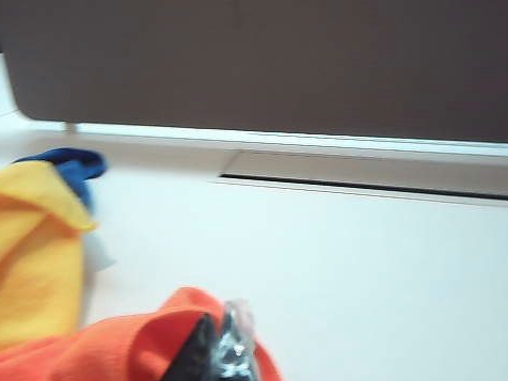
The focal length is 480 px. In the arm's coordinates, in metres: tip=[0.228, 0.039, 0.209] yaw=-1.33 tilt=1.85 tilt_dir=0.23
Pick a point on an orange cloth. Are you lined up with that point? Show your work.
Orange cloth: pixel (120, 354)
Spot straight below the gripper: below the image
Gap right in the image ≈ -0.072 m
Gap up in the image ≈ 0.128 m
Image right, in the arm's axes = (cos(yaw), sin(yaw)) = (cos(-1.33), sin(-1.33)) = (0.238, -0.971)
Image up, in the arm's axes = (-sin(yaw), cos(yaw)) = (0.971, 0.238)
Move = gap right × image right + gap up × image up = -0.072 × (0.238, -0.971) + 0.128 × (0.971, 0.238) = (0.107, 0.100) m
New position = tip + move = (0.228, 0.039) + (0.107, 0.100) = (0.335, 0.139) m
Length of the move = √(0.107² + 0.100²) = 0.146 m
Lined up (within 0.02 m)? 0.146 ≥ 0.02, so no
